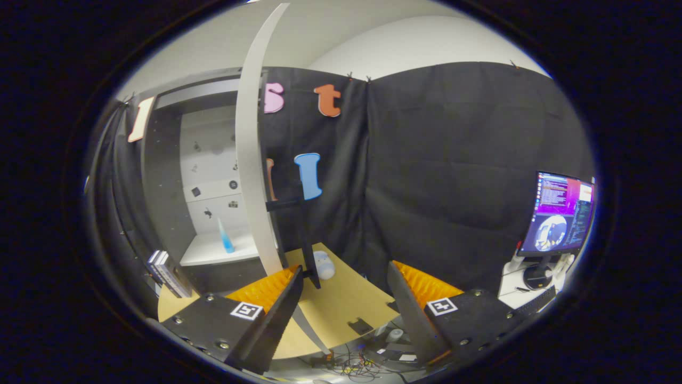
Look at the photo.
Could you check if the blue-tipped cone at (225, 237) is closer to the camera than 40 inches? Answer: Yes.
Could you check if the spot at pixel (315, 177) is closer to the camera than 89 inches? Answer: Yes.
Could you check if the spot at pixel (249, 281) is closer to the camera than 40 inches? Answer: Yes.
